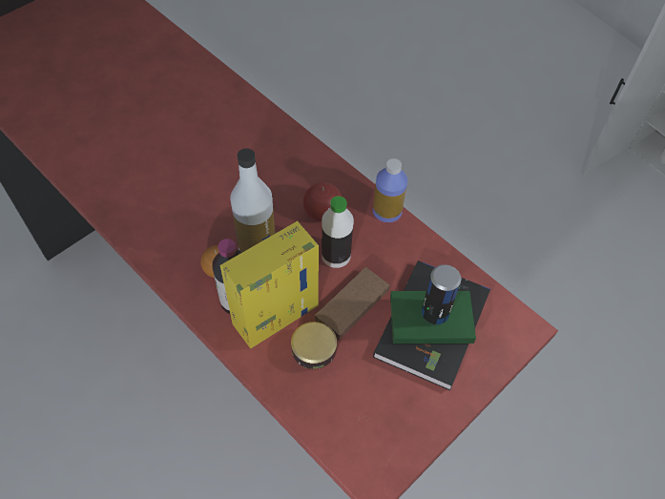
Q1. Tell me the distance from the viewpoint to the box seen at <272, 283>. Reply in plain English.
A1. The depth at the box seen at <272, 283> is 1.19 m.

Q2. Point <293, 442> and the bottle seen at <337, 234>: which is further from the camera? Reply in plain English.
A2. Between point <293, 442> and the bottle seen at <337, 234>, the one lying at greater depth is point <293, 442>.

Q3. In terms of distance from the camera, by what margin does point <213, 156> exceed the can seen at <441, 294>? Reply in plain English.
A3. The depth gap between the can seen at <441, 294> and the farther point <213, 156> is 0.37 m.

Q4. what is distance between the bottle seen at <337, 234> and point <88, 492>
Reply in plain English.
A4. Straight-line distance, the bottle seen at <337, 234> to point <88, 492>: 1.30 m.

